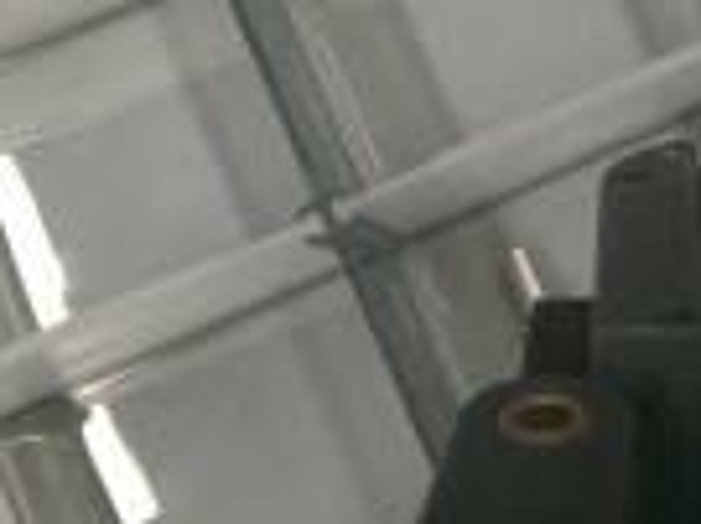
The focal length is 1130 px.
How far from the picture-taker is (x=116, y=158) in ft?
0.573

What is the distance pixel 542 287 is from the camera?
0.162 m

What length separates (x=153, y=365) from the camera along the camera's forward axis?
17.2 centimetres

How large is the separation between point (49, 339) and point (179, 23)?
5.9cm

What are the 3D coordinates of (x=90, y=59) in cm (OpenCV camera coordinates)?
(-3.6, -3.0, 17.6)

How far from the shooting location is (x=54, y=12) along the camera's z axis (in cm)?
16.8

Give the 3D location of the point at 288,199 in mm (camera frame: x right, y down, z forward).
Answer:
(-8, -9, 170)

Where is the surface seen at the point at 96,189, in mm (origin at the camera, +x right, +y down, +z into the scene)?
(-35, -11, 175)

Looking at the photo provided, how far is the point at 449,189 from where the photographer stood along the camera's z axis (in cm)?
14.0

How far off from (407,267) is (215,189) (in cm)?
3.0

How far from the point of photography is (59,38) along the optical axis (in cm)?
17.7

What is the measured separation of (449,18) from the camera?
167 millimetres

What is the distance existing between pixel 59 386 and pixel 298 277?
36 millimetres

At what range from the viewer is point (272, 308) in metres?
0.169

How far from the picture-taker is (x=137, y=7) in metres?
0.175

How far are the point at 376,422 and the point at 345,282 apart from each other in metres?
0.020
